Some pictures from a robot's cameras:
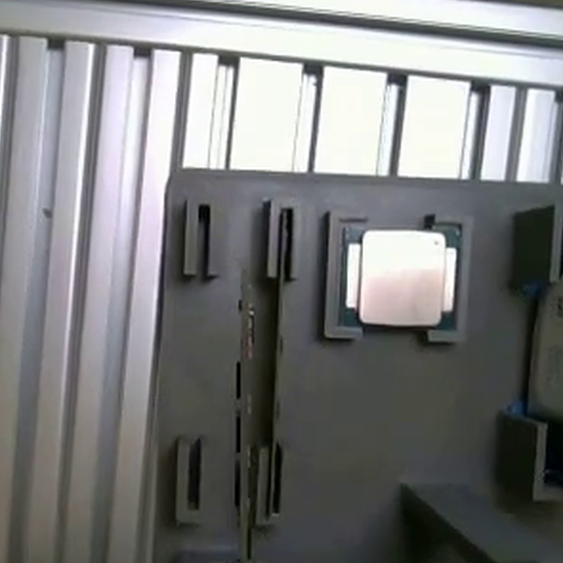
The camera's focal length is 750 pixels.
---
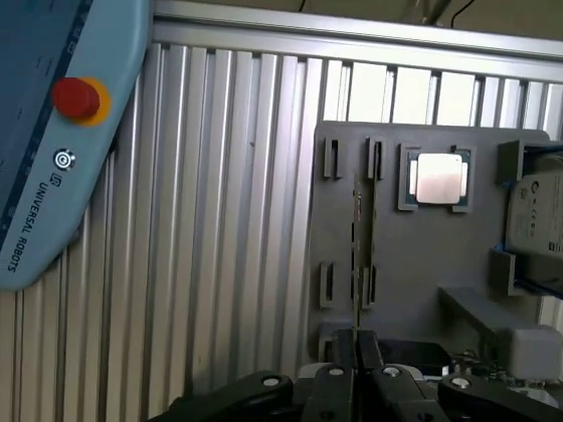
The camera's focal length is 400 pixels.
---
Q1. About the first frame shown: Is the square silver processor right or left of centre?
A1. right

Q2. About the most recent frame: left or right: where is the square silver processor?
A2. right

